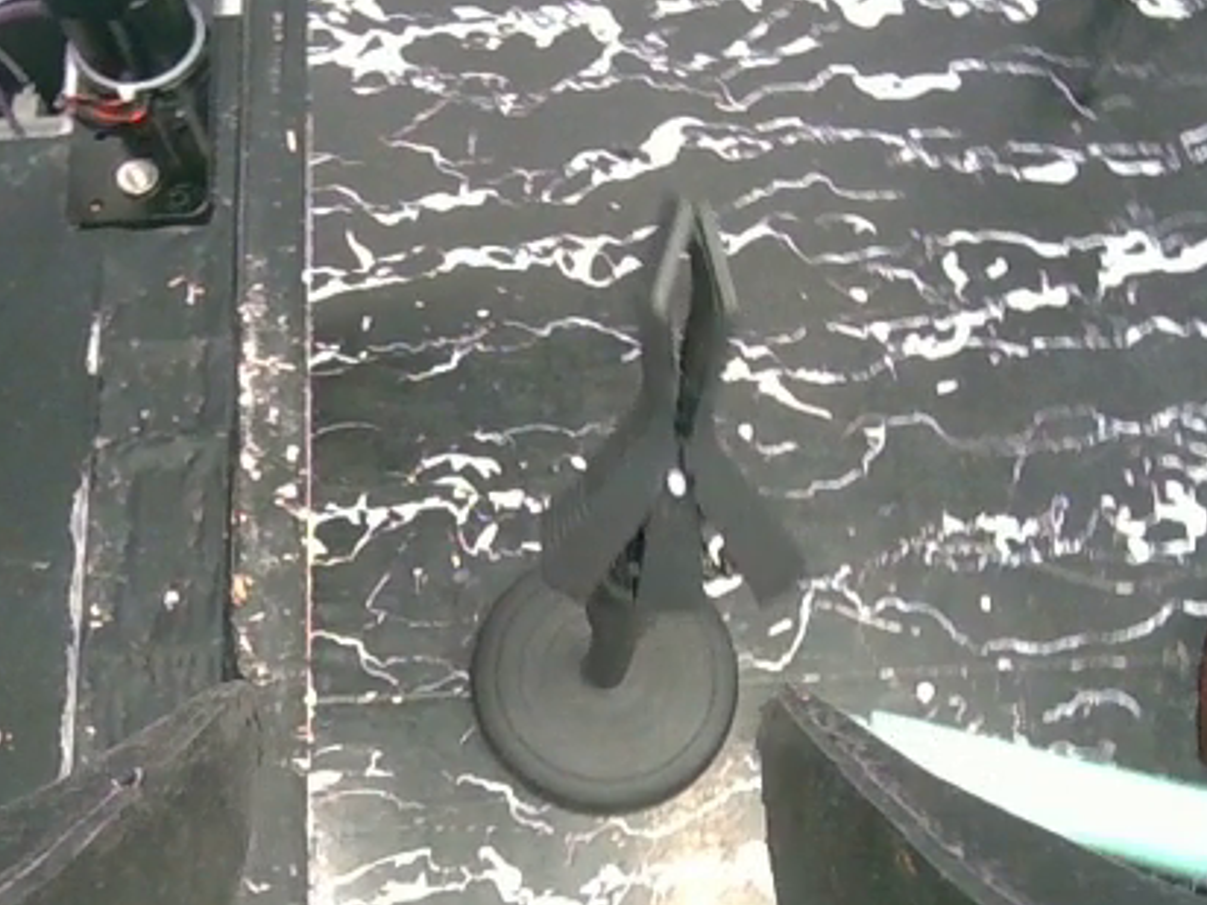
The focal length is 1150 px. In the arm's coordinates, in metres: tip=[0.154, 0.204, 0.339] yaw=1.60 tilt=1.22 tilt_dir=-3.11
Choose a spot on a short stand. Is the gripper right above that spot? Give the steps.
Short stand: at (604, 669)
Going straight down, the gripper lands at: (510, 895)
Error right in the picture ≈ 0.036 m
Error up in the picture ≈ 0.082 m
Picture right, in the arm's axes = (cos(yaw), sin(yaw)) = (cos(1.60), sin(1.60)) = (-0.029, 1.000)
Picture up, in the arm's axes = (-sin(yaw), cos(yaw)) = (-1.000, -0.029)
Move = error right · picture right + error up · picture up = 0.036 · (-0.029, 1.000) + 0.082 · (-1.000, -0.029) = (-0.083, 0.034) m
Target = tip + move = (0.154, 0.204) + (-0.083, 0.034) = (0.071, 0.238) m
Distance to move = √((-0.083)² + 0.034²) = 0.090 m
Lined up (within 0.02 m)? 0.090 ≥ 0.02, so no
